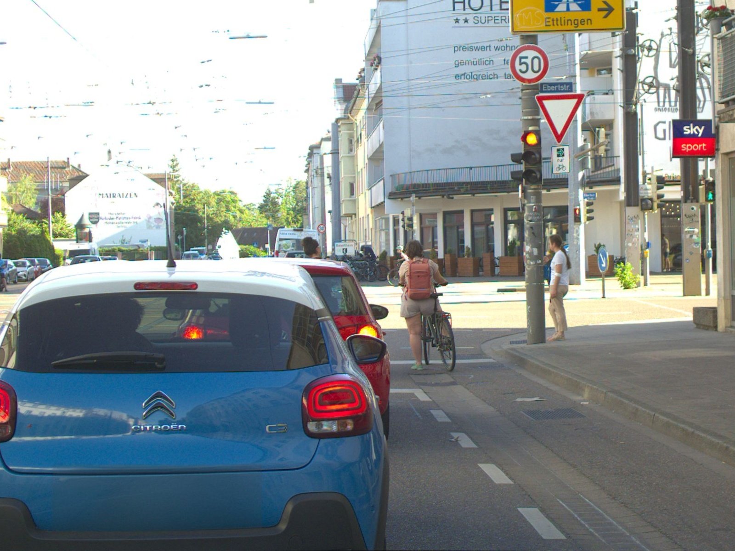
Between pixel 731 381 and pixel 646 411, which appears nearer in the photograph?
pixel 646 411

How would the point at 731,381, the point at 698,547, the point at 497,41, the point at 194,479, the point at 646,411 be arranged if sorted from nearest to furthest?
the point at 194,479
the point at 698,547
the point at 646,411
the point at 731,381
the point at 497,41

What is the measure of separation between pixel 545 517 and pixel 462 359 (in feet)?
41.1

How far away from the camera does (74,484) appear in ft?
18.1

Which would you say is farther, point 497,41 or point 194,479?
point 497,41

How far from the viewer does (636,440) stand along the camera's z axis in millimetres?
12457

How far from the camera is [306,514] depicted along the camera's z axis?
5.53 m

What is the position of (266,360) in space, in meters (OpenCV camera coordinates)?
(-0.36, 0.30, 5.70)

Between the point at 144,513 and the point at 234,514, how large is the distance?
0.32 meters

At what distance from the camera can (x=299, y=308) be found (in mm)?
6109

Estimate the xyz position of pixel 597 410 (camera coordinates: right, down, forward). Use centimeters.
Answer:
(218, 127, 1492)

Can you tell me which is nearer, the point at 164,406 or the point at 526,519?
the point at 164,406

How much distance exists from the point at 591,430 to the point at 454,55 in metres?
61.7

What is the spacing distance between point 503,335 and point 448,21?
1923 inches

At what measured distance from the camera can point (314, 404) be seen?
5738 millimetres

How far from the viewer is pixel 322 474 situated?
5635 mm

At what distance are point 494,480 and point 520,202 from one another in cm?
6005

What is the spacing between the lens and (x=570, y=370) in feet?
59.4

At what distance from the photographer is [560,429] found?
13.5 m

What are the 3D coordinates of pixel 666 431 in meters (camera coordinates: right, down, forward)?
(2.47, 1.28, 12.97)

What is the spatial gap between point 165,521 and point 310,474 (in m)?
0.53

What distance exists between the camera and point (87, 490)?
5.54 m

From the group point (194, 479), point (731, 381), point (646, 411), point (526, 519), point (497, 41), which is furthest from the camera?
point (497, 41)
